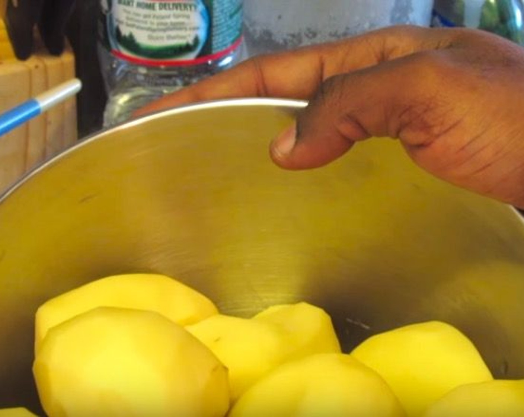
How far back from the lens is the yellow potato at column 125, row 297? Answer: 56.2 centimetres
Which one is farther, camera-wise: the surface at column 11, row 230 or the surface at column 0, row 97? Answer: The surface at column 0, row 97
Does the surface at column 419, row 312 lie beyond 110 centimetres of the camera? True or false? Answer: False
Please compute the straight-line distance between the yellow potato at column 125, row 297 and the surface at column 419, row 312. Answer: 13.2 centimetres
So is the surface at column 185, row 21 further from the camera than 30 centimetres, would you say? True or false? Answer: True
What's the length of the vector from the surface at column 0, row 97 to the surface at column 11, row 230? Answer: 12.2 centimetres
